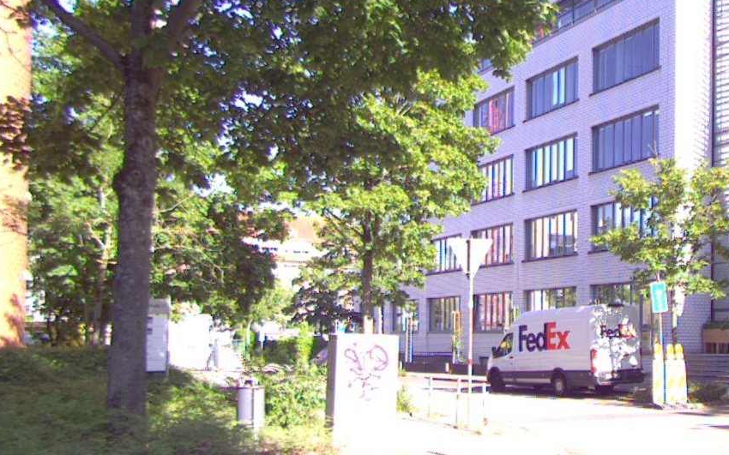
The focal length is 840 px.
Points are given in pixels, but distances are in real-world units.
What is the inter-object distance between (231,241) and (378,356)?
1702 cm

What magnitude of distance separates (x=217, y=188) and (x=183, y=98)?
48.0 feet

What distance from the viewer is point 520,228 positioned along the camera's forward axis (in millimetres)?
43223

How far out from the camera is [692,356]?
29.6 metres

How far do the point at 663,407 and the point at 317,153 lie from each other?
32.6 ft

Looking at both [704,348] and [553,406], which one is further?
[704,348]

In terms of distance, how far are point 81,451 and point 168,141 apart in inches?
290

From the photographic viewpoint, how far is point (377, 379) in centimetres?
973

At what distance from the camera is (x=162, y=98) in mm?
13099

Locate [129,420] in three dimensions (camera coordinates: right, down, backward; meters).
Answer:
(-2.13, 1.71, -8.00)

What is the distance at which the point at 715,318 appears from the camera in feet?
104

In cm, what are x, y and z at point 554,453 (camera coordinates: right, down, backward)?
(241, 276, -1032)

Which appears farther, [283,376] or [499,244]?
[499,244]

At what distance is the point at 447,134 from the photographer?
771 inches

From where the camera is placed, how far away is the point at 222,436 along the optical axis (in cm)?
712

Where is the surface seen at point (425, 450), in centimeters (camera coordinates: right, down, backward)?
(73, 255, -990)

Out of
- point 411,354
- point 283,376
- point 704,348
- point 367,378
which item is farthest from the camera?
point 411,354

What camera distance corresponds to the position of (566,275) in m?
39.1

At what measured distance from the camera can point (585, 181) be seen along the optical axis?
3819 cm

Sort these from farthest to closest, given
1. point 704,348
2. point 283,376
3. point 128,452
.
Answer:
point 704,348, point 283,376, point 128,452

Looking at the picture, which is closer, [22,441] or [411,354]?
[22,441]

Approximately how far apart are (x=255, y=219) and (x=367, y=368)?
56.7 feet

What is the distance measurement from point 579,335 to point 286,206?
11.0m
